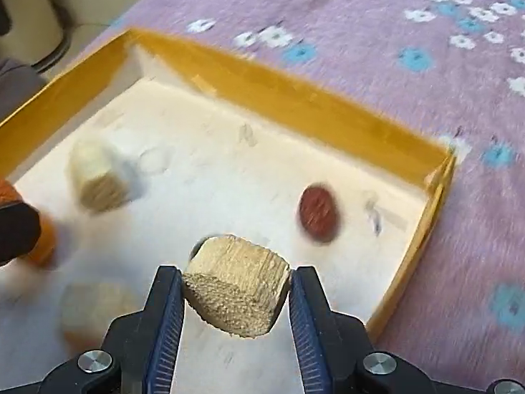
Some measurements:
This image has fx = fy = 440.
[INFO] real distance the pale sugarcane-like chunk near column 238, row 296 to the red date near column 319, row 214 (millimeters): 107
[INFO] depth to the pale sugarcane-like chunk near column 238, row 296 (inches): 4.2
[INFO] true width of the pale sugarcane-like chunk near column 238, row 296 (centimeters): 2.7
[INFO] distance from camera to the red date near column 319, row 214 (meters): 0.204
